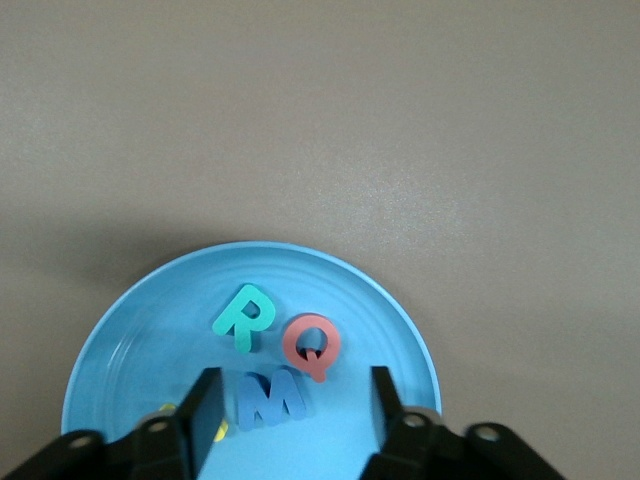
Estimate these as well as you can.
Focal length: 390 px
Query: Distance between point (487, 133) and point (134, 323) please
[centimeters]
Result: 22.9 cm
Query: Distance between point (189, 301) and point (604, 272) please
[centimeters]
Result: 25.3 cm
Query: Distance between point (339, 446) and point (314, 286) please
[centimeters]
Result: 9.6 cm
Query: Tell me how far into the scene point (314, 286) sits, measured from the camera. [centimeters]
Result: 21.6 cm
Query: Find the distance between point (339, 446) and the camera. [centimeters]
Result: 22.4 cm
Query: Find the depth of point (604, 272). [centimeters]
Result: 24.2 cm
